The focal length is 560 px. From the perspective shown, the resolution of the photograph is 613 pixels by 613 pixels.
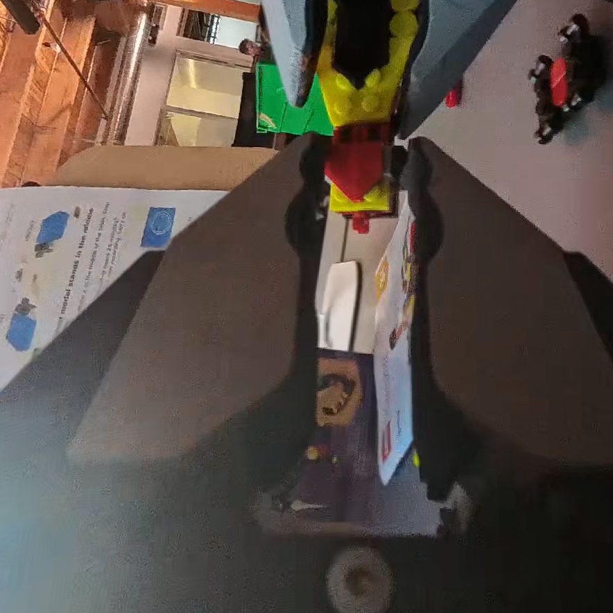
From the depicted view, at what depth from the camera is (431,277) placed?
0.09m

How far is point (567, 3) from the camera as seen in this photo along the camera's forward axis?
15.2cm

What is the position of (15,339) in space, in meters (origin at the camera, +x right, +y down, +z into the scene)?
(-0.212, 0.015, 0.457)

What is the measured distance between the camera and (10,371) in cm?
45.4

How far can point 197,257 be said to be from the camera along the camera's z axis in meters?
0.10

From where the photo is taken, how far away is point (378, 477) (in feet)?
1.02

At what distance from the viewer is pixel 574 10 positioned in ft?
0.48

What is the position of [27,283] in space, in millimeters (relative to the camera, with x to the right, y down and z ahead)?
(-211, -26, 463)

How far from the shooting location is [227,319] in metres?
0.09

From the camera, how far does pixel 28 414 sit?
7.7cm

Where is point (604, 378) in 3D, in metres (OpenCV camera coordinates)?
(0.039, 0.009, 0.072)

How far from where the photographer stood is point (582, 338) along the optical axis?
0.08 meters
